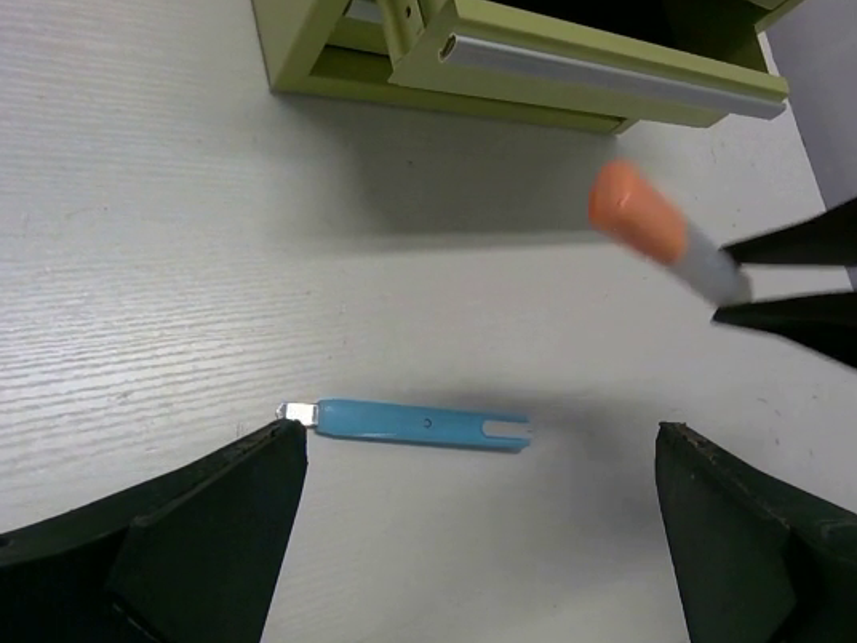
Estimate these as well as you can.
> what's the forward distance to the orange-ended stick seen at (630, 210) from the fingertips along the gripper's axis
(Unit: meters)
0.090m
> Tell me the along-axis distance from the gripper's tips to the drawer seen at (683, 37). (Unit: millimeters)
350mm
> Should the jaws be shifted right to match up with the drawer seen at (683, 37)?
Yes
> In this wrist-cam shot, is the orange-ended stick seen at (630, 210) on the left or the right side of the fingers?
Right
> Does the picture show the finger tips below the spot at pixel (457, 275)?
Yes
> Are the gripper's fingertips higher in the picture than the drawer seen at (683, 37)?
No
